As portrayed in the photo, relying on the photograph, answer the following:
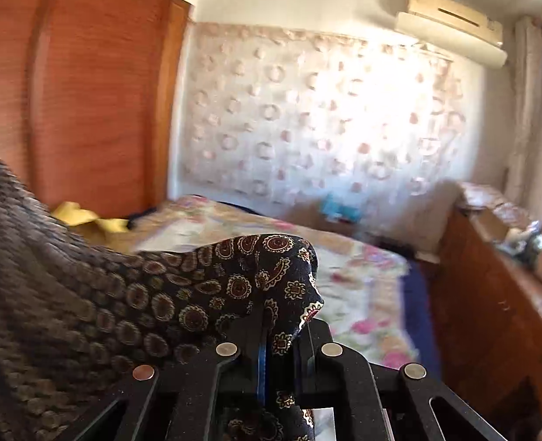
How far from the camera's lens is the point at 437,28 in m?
1.29

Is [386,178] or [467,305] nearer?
[467,305]

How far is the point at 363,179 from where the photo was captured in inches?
80.83

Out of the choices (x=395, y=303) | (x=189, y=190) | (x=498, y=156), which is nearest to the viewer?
(x=395, y=303)

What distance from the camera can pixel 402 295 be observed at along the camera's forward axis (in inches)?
45.76

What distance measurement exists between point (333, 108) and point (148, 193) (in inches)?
57.95

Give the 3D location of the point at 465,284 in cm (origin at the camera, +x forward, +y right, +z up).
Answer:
(134.1, 121.4, -38.9)

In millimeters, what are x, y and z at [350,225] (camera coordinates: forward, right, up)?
(2025, 612, -38)

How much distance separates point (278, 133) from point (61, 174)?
5.418 ft

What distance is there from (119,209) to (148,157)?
0.34 metres

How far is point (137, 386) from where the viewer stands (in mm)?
63

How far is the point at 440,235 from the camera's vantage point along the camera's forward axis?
6.437ft

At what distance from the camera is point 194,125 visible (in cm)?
231.3

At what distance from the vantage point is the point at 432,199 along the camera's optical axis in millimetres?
1900

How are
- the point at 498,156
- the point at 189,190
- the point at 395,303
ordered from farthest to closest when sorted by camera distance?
1. the point at 189,190
2. the point at 498,156
3. the point at 395,303

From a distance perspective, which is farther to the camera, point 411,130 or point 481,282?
point 411,130

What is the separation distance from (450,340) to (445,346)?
0.204 feet

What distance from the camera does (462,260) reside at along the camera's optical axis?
1.47m

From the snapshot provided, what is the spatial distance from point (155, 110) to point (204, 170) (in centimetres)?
109.3

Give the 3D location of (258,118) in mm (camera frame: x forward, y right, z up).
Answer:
(2132, -108, 848)

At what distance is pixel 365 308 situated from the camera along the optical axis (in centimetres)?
105.1

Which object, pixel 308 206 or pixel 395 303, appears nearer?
pixel 395 303

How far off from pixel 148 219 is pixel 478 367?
1.94 metres
